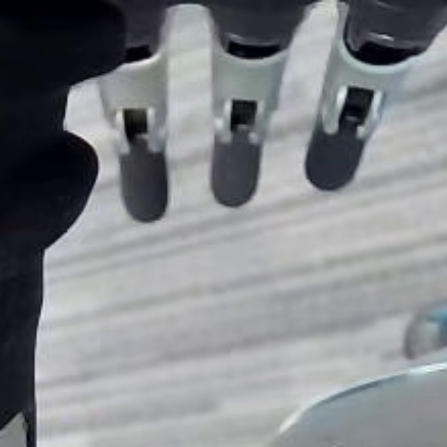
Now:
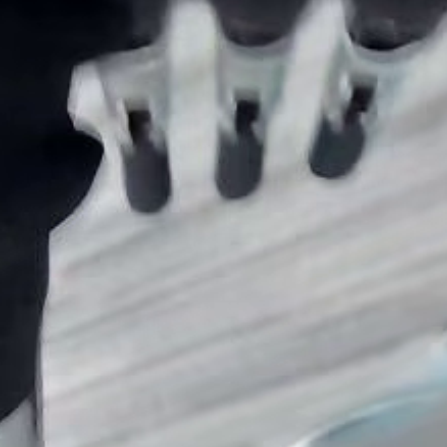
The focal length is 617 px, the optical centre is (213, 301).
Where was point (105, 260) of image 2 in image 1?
hidden
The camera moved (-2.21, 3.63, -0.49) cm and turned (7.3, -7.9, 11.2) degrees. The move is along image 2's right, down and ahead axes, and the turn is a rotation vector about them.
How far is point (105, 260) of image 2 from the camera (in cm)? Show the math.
Same point in image 1: hidden, so can't triangulate
Depth ≈ 70.7 cm
